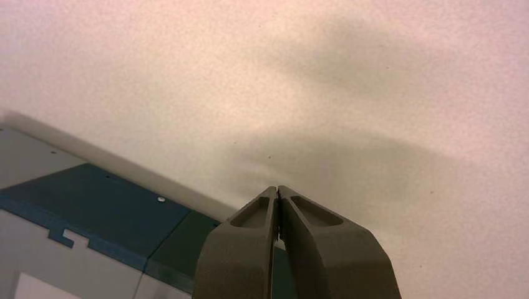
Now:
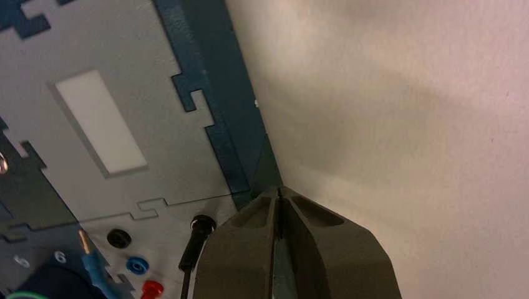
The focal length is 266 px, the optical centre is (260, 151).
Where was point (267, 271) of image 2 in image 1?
on the gripper
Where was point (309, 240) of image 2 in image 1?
on the gripper
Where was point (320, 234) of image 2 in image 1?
on the gripper
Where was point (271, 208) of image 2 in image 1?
on the gripper
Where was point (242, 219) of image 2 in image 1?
on the gripper
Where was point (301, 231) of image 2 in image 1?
on the gripper
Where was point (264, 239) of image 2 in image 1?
on the gripper
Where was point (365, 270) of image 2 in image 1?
on the gripper
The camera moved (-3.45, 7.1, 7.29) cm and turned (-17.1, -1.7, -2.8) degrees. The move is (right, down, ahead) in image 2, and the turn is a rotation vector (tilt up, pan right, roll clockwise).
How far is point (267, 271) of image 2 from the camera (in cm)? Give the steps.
Same point in image 1: it moves with the camera, so can't triangulate
Depth by eye: about 7.0 cm
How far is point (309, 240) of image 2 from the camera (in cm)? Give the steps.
Same point in image 1: it moves with the camera, so can't triangulate
Depth by eye: about 8.3 cm
